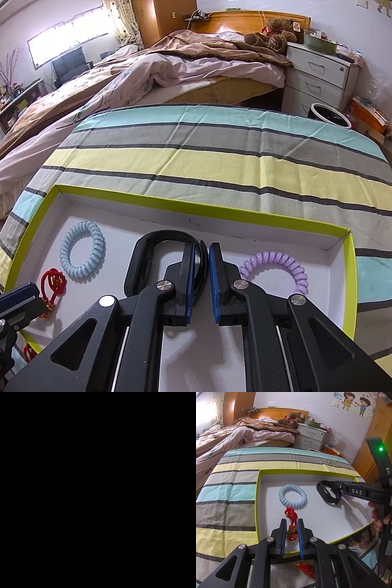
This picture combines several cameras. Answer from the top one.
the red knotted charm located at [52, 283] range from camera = 116 mm
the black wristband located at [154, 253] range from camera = 137 mm
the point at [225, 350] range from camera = 89 mm
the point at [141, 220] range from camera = 155 mm
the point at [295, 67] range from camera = 781 mm
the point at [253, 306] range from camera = 62 mm
